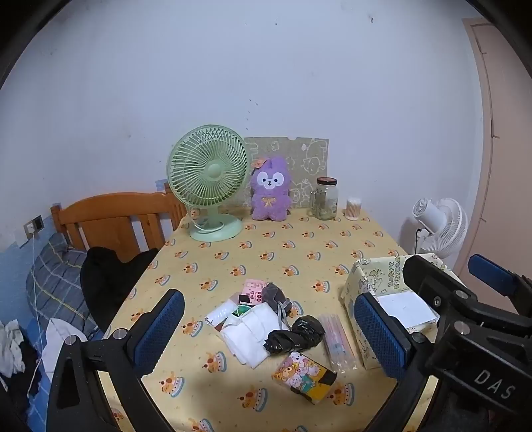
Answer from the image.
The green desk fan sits 45.1 centimeters from the camera.
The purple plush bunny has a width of 12.6 centimeters.
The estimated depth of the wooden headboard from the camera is 75.2 centimeters.
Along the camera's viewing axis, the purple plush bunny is 67.9 centimeters out.
